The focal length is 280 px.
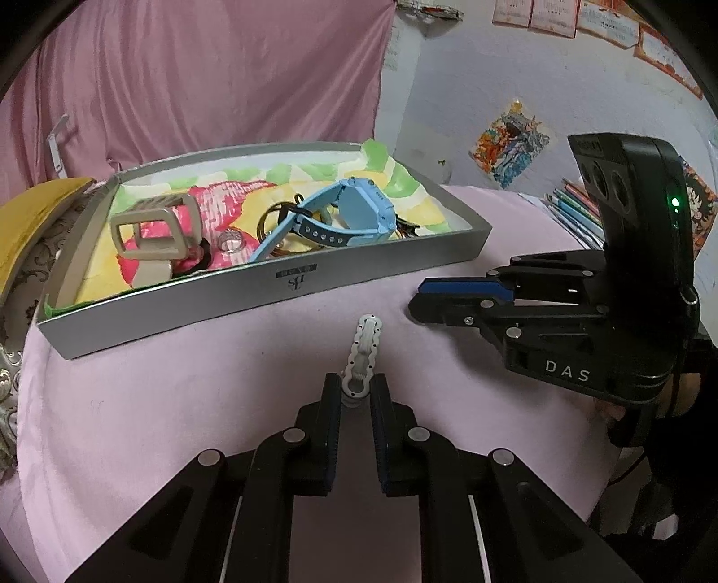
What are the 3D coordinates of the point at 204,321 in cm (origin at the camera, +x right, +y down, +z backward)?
(-8.7, 0.5, -14.4)

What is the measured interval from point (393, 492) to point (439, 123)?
58.60 inches

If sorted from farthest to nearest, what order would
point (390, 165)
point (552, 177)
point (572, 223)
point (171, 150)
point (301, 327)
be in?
point (171, 150)
point (552, 177)
point (572, 223)
point (390, 165)
point (301, 327)

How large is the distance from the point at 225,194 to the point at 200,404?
8.43 inches

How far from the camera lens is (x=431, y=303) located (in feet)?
0.50

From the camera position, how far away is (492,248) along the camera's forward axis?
0.27 meters

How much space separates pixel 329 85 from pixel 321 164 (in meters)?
1.03

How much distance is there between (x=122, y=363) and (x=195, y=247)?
8.5cm

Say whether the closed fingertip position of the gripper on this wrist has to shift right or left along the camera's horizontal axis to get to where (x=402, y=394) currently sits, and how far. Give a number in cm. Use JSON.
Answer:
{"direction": "right", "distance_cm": 2.5}

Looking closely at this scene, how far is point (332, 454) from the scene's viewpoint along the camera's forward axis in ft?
0.25

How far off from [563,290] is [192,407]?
21.4 centimetres

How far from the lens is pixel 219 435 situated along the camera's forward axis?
0.345 feet

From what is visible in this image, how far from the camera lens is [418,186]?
0.29 meters

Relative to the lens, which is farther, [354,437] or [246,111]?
[246,111]

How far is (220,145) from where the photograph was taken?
95.8cm

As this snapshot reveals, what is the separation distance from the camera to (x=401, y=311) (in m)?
0.18

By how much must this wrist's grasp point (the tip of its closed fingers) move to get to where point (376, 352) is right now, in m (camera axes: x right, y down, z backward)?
(0.011, -0.014, -0.012)

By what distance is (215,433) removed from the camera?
0.346 feet

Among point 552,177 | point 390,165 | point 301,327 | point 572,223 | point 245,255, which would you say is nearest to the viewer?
point 301,327

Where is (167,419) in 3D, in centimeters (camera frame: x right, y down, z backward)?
(-9.0, 5.1, -10.3)

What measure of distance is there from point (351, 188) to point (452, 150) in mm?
1223

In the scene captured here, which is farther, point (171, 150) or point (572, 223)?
point (171, 150)

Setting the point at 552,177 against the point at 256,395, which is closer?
the point at 256,395

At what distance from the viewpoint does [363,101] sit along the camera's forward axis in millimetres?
1074

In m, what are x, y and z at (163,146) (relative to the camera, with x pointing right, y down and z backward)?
(-0.825, -0.718, -0.814)

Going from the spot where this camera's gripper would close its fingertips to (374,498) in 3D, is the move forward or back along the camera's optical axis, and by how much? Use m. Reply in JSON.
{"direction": "back", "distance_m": 0.030}

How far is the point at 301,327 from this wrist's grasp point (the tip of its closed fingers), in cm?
4.7
